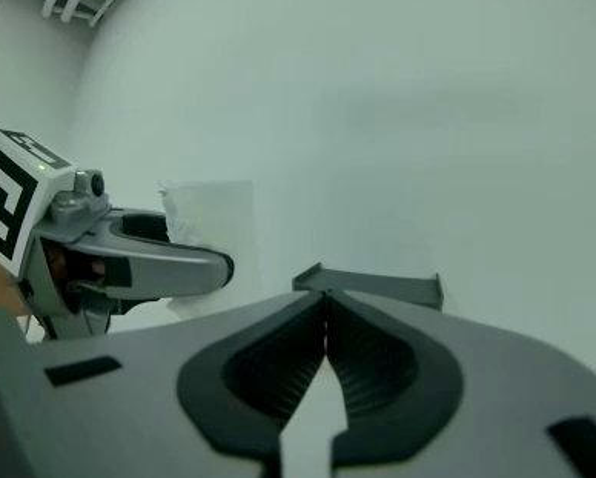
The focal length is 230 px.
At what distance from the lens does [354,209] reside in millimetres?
316

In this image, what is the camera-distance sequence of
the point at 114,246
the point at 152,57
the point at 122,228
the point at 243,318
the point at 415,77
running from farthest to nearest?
1. the point at 152,57
2. the point at 415,77
3. the point at 122,228
4. the point at 114,246
5. the point at 243,318

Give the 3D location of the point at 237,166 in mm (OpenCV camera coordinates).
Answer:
(-114, -128, 408)

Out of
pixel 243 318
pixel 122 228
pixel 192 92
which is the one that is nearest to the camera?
pixel 243 318

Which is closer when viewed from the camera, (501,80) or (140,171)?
(501,80)

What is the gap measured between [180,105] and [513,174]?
0.68 meters

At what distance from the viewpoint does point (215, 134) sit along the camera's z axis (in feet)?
1.41

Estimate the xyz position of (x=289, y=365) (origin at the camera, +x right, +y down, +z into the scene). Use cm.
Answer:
(-0.4, 4.8, 8.7)

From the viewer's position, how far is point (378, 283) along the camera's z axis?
0.906ft

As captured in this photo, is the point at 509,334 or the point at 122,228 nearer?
the point at 509,334

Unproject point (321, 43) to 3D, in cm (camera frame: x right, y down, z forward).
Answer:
(3.3, -32.2, 29.7)

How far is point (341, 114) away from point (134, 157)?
0.65 meters

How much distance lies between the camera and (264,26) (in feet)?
1.13

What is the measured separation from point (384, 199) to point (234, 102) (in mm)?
341

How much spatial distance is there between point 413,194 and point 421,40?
23.3 centimetres

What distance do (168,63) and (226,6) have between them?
0.801 feet

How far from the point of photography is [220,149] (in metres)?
0.43

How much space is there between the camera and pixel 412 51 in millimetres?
235

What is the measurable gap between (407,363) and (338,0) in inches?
19.51

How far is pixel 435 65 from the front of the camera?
0.23m

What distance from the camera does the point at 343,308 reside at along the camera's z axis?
0.315 ft

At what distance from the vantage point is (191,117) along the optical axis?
46.4 centimetres

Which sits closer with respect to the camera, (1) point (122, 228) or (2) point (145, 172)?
(1) point (122, 228)
